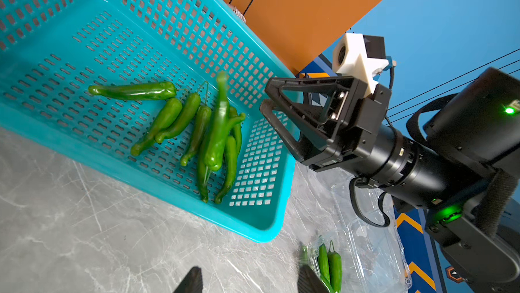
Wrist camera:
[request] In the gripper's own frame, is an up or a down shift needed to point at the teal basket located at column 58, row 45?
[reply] up
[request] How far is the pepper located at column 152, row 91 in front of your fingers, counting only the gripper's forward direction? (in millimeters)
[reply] 213 millimeters
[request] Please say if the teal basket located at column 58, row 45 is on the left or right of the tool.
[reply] left
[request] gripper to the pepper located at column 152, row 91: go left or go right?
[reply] left
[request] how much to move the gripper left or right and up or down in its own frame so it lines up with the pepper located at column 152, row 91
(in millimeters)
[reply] left: 135 millimeters; up: 56 millimeters
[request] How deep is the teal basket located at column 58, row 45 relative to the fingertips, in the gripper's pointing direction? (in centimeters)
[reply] 20.2 centimeters
